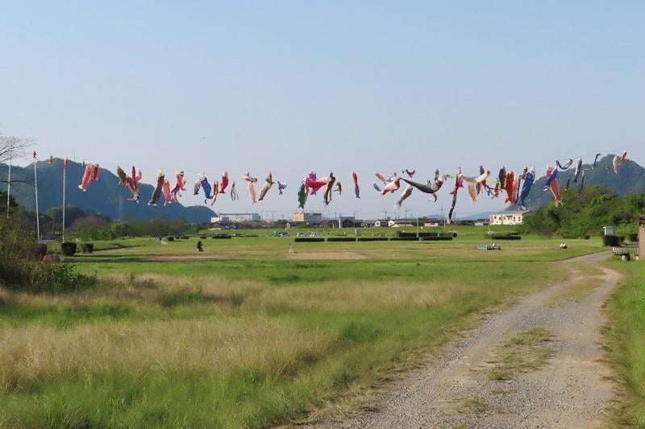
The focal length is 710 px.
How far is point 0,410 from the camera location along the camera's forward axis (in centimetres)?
867

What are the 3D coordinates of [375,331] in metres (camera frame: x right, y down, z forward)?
(1.26, 2.79, 16.83)

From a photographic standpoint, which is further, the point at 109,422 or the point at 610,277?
the point at 610,277

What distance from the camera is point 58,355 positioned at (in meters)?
12.4

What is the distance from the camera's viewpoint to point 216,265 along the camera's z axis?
51.4 m

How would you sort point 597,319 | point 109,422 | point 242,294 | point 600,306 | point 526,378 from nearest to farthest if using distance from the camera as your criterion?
point 109,422 → point 526,378 → point 597,319 → point 600,306 → point 242,294

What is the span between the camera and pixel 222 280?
33.7 m

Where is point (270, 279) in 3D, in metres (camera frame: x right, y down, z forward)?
(-2.69, 3.37, 36.47)

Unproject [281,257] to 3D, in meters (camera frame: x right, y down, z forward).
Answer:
(-3.83, 4.01, 66.31)

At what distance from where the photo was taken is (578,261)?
55906 mm

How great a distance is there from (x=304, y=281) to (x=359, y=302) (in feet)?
39.7

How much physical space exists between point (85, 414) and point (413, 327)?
10036 millimetres

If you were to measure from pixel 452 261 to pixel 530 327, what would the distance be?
130ft

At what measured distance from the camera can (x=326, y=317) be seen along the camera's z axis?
774 inches

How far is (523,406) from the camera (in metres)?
9.23

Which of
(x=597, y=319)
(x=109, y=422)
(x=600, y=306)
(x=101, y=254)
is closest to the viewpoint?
(x=109, y=422)

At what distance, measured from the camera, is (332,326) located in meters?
17.2

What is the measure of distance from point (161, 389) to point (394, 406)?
3.65 metres

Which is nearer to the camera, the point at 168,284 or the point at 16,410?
the point at 16,410

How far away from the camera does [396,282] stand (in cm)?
3247

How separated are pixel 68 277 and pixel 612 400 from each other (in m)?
25.4

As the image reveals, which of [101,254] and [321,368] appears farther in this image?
[101,254]

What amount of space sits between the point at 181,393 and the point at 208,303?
1397cm
